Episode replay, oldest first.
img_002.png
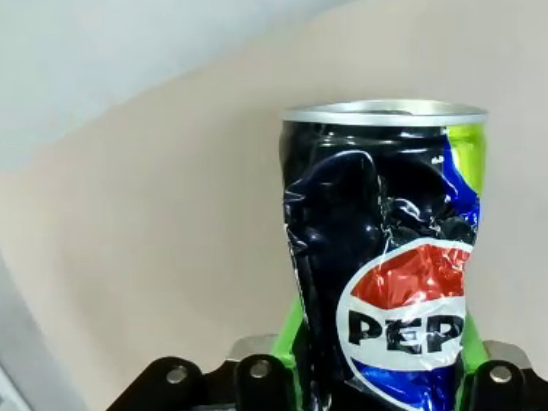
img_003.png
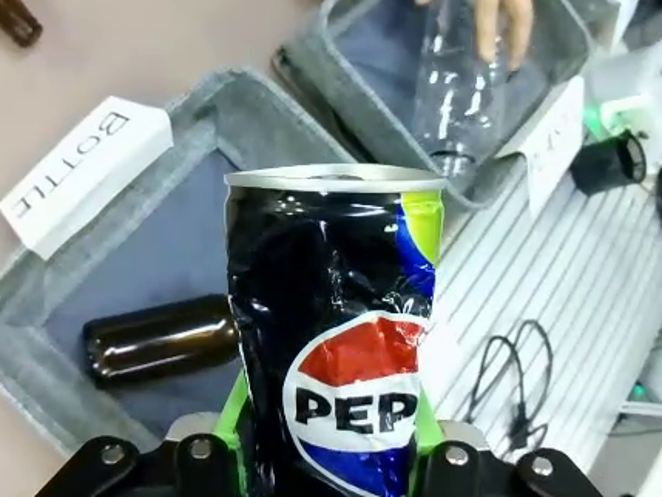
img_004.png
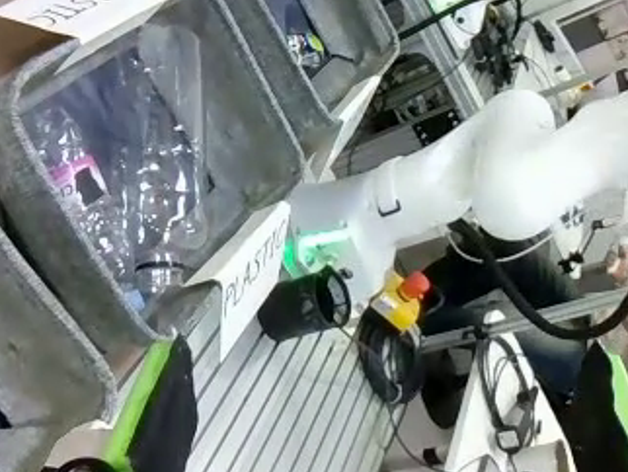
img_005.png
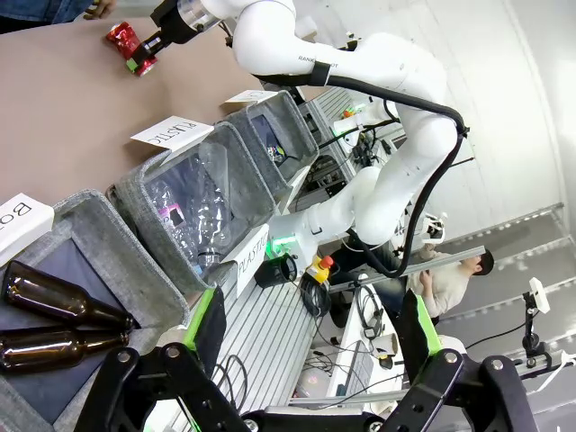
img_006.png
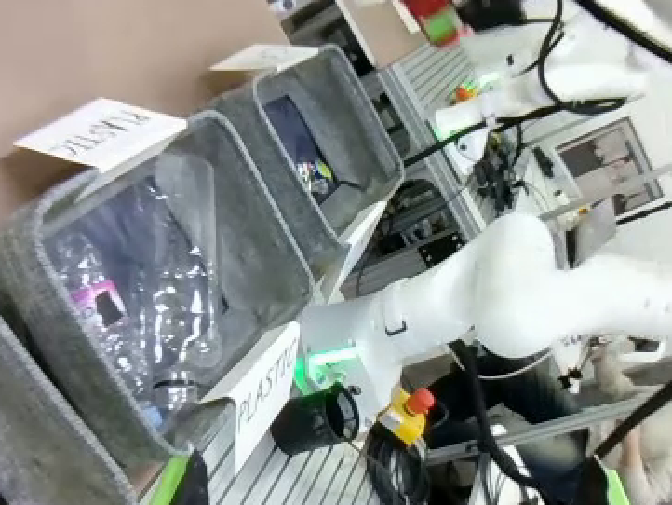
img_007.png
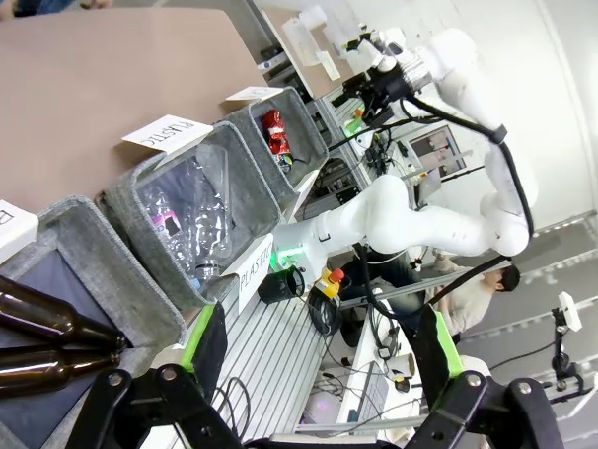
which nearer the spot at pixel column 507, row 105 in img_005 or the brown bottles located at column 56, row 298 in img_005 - the brown bottles located at column 56, row 298 in img_005
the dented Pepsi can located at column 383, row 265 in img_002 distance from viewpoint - 0.114 metres
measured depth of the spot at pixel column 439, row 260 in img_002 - 0.112 metres
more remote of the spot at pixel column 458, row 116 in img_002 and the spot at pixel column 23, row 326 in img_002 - the spot at pixel column 23, row 326 in img_002
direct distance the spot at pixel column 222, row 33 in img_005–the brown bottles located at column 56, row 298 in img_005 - 0.918 metres
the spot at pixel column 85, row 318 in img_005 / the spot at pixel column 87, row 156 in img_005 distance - 0.264 metres
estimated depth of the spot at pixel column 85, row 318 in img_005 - 0.342 metres
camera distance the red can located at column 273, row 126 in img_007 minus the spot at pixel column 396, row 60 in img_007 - 0.223 metres
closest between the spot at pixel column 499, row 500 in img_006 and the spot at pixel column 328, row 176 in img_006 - the spot at pixel column 328, row 176 in img_006
